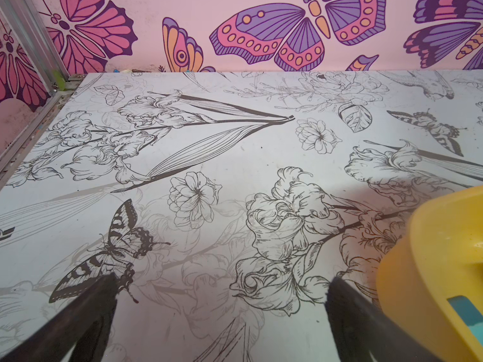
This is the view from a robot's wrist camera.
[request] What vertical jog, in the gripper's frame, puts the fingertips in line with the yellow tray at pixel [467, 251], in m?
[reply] The gripper should go 0.053 meters down.
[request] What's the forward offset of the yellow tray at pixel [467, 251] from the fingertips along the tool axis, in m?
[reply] 0.070 meters along the approach axis.
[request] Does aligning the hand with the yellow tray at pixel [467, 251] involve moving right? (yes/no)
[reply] yes
